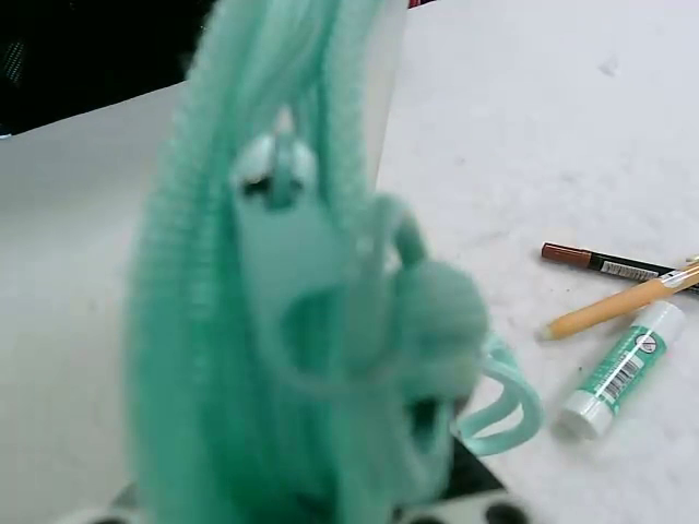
Of the two, the spot at (x=666, y=409) and the brown pen at (x=613, y=262), the farther is the brown pen at (x=613, y=262).
A string stretched from the yellow pencil at (x=617, y=304) to the glue stick at (x=624, y=366) would measure 0.036 m.
From the camera's viewpoint, the closer of the spot at (x=592, y=480) and the spot at (x=583, y=211) is the spot at (x=592, y=480).
In camera coordinates, the yellow pencil at (x=617, y=304) has a depth of 0.248 m.
The segment joining the spot at (x=592, y=480) and the brown pen at (x=613, y=262) has a length of 0.114 m.
Along the optical axis, the spot at (x=86, y=404) is offset behind the glue stick at (x=624, y=366) by 0.037 m.
Of the spot at (x=607, y=386) and the spot at (x=397, y=179), the one farther from the camera is the spot at (x=397, y=179).
